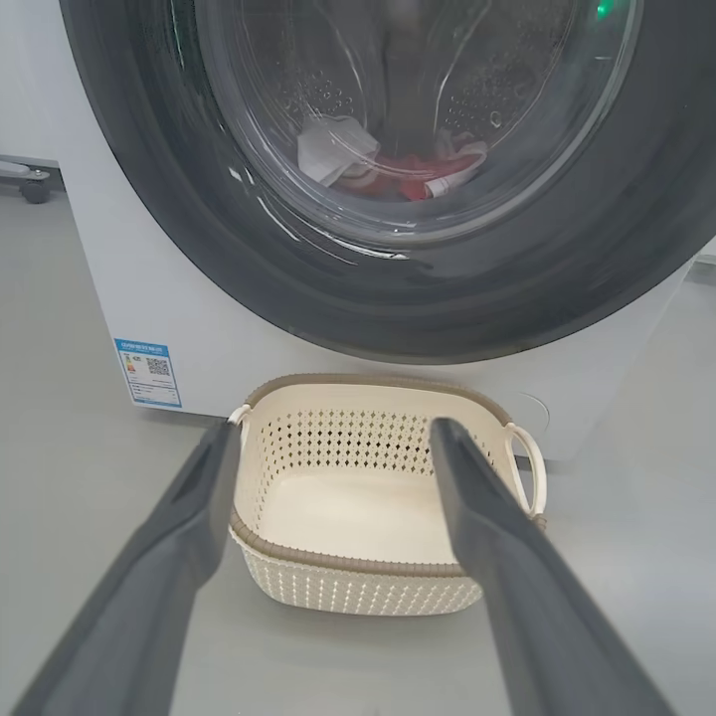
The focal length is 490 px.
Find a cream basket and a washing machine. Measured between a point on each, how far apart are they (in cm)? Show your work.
Cream basket: at (338, 523), depth: about 52.1 cm
Washing machine: at (404, 187), depth: about 43.0 cm
Offset across the image: about 33.2 cm
Depth offset = 52.1 - 43.0 = 9.1 cm
Total distance = sqrt(offset across the image^2 + depth offset^2) = sqrt(33.2^2 + 9.1^2) = 34.4 cm
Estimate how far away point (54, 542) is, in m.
0.497
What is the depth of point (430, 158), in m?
0.425
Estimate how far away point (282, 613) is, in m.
0.450
